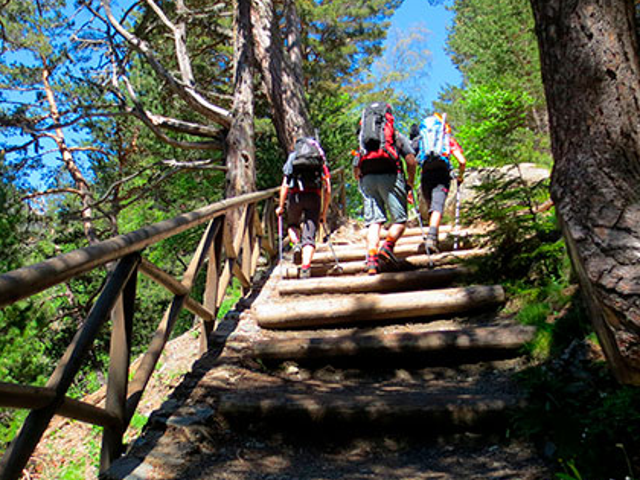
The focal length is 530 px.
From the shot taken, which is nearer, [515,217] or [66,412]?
[66,412]

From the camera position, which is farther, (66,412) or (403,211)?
(403,211)

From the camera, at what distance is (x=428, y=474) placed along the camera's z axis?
250 centimetres

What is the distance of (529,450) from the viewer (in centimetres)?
262

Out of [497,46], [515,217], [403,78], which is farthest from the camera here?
[403,78]

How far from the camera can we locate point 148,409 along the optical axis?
5097 millimetres

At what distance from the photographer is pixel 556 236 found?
4.42 metres

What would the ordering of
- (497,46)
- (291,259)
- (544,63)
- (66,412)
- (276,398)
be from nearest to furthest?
(66,412), (544,63), (276,398), (291,259), (497,46)

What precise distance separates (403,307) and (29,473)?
471 cm

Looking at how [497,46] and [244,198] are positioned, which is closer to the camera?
[244,198]

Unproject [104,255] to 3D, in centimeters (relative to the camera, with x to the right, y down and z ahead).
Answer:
(-102, 7, 241)

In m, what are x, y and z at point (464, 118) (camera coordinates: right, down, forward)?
(6.76, -5.79, 26.25)

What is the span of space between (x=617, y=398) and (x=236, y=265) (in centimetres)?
353

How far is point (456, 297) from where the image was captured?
419 cm

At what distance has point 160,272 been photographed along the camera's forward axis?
3.12 m

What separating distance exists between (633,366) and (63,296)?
1373 centimetres

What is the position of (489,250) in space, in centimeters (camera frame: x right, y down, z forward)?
(146, 10, 478)

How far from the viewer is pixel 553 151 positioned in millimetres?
2474

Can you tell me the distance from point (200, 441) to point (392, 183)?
336 cm

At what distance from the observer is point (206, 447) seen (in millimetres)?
2810

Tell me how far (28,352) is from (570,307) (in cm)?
684

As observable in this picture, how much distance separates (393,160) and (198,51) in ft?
30.2

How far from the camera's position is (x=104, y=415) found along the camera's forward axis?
2.44 meters
